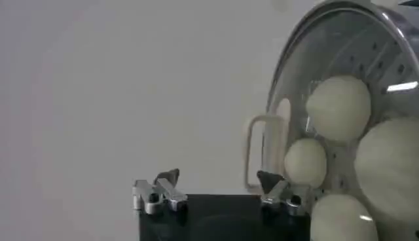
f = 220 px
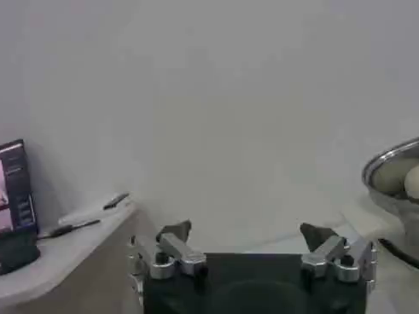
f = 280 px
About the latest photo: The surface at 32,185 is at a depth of 841 mm.
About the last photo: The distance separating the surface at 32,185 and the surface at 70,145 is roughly 170 mm.
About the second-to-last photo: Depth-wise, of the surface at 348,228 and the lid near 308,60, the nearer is the surface at 348,228.
